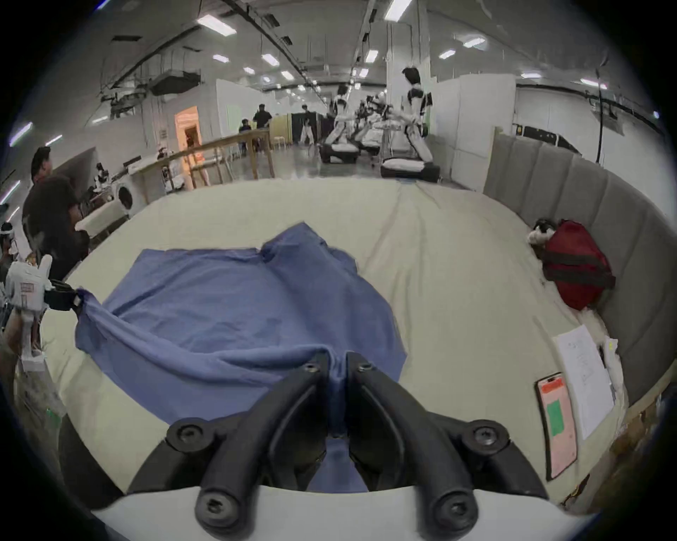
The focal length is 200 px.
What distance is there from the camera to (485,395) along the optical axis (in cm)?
16.8

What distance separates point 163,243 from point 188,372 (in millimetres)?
515

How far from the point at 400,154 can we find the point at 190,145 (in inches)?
279.88

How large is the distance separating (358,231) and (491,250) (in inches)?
13.31

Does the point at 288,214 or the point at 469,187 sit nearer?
the point at 288,214

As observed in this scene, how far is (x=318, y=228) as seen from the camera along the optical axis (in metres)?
0.475

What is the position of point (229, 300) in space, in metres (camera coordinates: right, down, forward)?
(-0.172, 0.048, 0.283)

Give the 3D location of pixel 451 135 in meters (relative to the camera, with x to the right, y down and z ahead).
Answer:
(1.715, -2.063, 2.262)

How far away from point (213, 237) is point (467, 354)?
589mm

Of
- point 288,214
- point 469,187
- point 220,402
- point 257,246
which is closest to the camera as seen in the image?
point 220,402

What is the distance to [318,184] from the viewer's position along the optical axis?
78.9 centimetres

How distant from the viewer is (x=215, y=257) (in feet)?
1.213

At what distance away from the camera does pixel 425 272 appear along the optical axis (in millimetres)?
344

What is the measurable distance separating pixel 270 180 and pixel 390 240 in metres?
0.751

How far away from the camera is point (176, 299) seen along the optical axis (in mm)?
277

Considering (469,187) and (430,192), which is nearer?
(430,192)

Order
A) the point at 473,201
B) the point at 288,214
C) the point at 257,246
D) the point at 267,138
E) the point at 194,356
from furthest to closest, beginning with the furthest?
the point at 267,138 → the point at 473,201 → the point at 288,214 → the point at 257,246 → the point at 194,356

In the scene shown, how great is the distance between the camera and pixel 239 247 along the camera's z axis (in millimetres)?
413

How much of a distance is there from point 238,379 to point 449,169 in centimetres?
344.7

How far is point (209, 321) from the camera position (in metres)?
0.249

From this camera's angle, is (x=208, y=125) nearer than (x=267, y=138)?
No

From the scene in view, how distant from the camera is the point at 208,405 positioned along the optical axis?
13.7 centimetres

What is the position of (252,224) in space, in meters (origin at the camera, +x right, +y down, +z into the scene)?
(-0.233, -0.125, 0.500)
